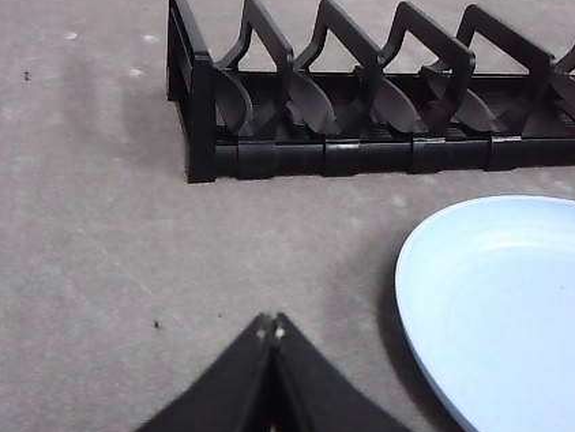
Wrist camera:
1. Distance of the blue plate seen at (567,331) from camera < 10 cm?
nope
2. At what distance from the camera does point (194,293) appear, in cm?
Point (194,293) appears at a camera distance of 28.3 cm.
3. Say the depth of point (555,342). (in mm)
The depth of point (555,342) is 289 mm.
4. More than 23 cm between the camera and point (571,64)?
yep
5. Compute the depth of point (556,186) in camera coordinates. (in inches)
Along the camera's viewing axis, point (556,186) is 16.3 in out.
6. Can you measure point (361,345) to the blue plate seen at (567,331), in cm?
Point (361,345) and the blue plate seen at (567,331) sit about 10.1 cm from each other.
